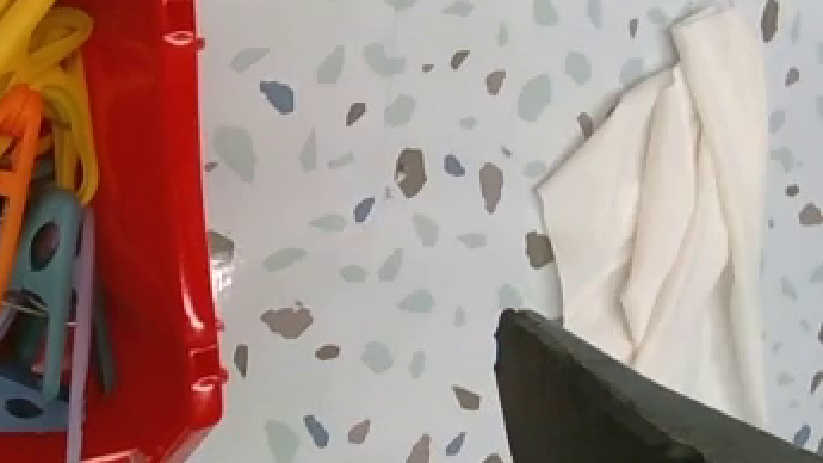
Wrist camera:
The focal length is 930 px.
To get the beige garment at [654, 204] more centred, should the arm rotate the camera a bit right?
yes
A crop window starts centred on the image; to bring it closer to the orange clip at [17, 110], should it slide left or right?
left
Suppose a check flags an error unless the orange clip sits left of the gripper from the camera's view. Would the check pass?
yes
